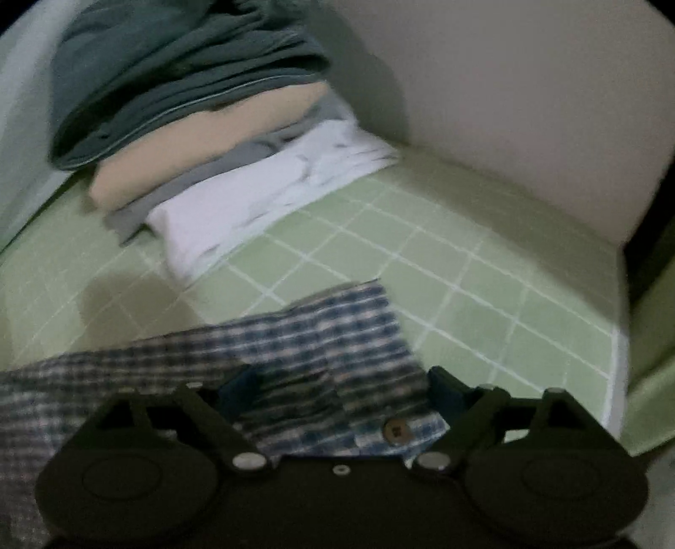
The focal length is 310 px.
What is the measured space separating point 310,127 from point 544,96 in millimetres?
207

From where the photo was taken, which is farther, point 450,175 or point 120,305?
point 450,175

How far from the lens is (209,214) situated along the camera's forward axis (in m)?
0.190

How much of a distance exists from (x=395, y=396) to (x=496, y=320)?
8.1 cm

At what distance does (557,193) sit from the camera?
241mm

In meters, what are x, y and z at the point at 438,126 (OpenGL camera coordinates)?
(0.099, 0.170, -0.281)

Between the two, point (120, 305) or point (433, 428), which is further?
point (120, 305)

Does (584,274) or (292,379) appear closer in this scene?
(292,379)

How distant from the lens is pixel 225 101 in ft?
0.592

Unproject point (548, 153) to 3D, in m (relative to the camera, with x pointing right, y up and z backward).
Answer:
(0.190, 0.126, -0.223)

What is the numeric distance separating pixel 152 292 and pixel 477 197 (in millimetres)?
273

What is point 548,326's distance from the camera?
168 mm

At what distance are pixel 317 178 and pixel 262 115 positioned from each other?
0.066m

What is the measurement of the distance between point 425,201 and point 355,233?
0.072 m

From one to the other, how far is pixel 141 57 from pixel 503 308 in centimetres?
28.2

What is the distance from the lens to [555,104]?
0.187 m

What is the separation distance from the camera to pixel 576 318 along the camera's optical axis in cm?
17.1

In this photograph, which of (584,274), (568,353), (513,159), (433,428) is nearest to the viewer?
(433,428)

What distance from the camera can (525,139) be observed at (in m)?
0.230

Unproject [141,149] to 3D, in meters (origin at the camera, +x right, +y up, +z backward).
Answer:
(-0.143, 0.100, -0.171)

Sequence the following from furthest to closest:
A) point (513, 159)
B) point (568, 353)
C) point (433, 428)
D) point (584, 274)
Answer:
1. point (513, 159)
2. point (584, 274)
3. point (568, 353)
4. point (433, 428)

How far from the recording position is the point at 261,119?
0.658ft

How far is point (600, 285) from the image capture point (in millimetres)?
189
